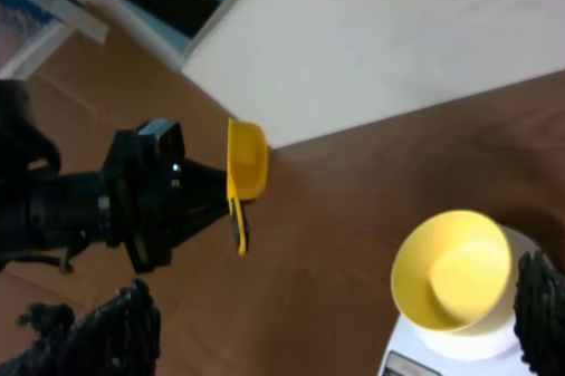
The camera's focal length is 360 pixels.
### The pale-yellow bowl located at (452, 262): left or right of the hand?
Right

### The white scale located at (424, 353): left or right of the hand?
Right

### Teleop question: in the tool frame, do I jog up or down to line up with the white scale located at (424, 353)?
Down

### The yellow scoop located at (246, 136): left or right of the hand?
Left

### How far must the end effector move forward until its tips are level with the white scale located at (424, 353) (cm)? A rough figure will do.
18 centimeters

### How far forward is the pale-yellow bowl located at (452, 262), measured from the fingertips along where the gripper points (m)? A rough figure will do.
0.23 meters

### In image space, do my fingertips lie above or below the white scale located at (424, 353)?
Above

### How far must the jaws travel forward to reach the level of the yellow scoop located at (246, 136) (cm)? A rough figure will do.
19 centimeters

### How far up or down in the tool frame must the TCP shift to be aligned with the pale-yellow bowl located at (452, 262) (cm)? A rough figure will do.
Down by 17 centimeters

